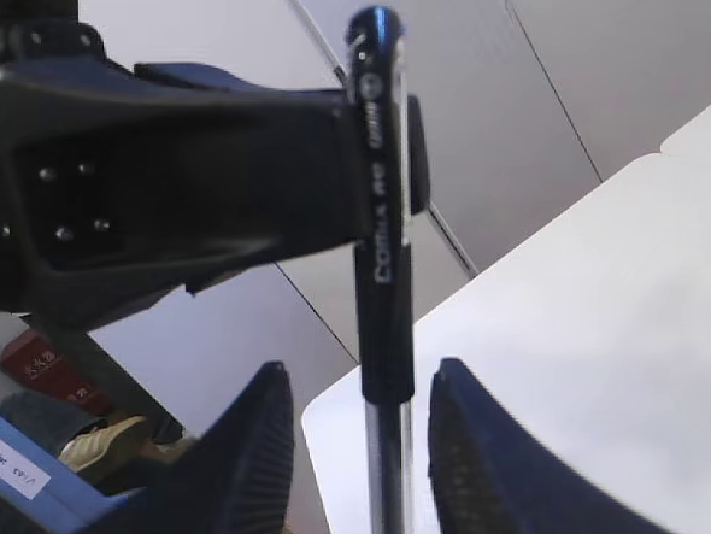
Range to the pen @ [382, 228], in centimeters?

9.1 centimeters

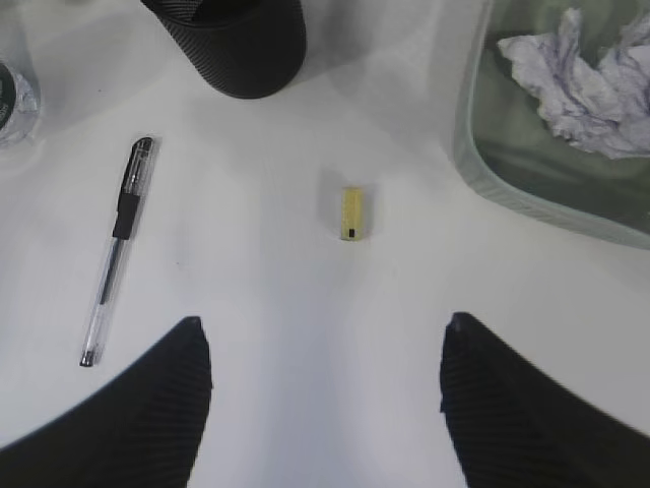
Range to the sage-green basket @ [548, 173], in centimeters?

31.9 centimeters

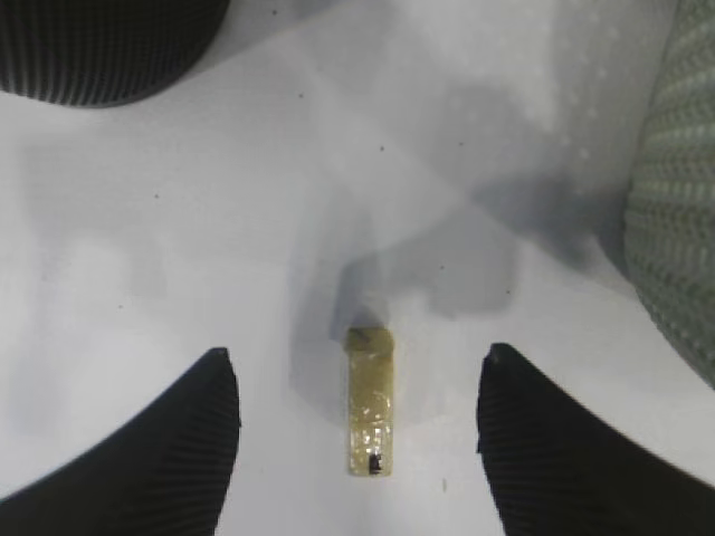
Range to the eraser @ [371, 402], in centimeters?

13.5 centimeters

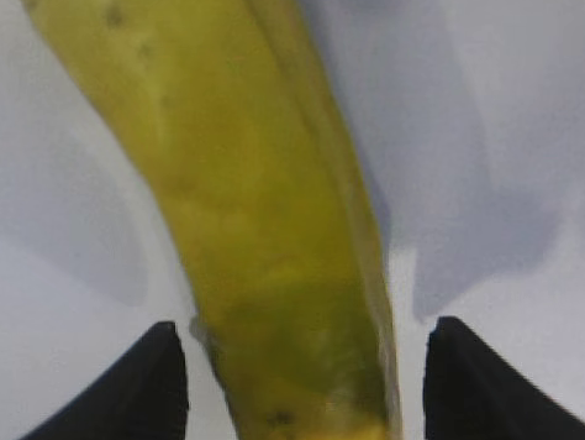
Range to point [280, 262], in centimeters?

9.4 centimeters

